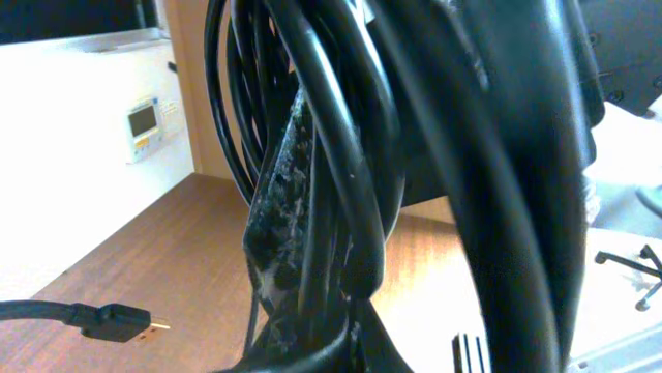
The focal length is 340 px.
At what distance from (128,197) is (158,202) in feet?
0.322

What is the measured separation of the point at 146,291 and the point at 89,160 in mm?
287

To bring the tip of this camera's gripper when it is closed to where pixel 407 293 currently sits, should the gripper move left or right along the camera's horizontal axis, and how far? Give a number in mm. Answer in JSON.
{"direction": "right", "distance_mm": 151}

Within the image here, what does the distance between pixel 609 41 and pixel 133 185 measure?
2.878 ft

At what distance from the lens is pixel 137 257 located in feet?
2.283

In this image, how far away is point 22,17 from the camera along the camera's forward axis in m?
0.574

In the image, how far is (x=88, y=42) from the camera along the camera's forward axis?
0.660m

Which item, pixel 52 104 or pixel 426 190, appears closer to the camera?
pixel 426 190

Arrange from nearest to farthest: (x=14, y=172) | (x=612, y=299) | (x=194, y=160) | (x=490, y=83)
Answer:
(x=490, y=83) < (x=14, y=172) < (x=194, y=160) < (x=612, y=299)

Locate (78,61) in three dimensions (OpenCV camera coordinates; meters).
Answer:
(-0.461, -0.228, 0.604)

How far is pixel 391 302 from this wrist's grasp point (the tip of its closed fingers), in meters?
0.593

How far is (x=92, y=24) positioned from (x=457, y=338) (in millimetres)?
941

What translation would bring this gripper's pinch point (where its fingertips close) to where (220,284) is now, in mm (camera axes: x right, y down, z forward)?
(-214, 155, 556)

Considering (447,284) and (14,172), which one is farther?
(447,284)

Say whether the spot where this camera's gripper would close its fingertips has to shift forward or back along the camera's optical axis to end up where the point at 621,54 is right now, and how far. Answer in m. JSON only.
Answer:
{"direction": "forward", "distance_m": 0.052}

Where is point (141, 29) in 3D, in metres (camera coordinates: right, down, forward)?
(-0.460, -0.380, 0.804)

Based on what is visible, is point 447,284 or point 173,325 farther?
point 447,284

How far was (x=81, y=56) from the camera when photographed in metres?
0.616

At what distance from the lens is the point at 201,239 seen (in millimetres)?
758

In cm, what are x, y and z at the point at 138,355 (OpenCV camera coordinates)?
(-30.0, 26.1, 51.6)

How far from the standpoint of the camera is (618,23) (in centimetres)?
14.1

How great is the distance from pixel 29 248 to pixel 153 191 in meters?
0.303

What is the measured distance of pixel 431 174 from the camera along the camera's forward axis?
0.128 m

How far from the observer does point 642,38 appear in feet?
0.468

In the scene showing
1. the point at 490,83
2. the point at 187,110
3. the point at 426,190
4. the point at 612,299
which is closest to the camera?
the point at 490,83

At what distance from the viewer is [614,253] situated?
2118 mm

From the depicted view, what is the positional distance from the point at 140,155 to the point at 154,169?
7.1 centimetres
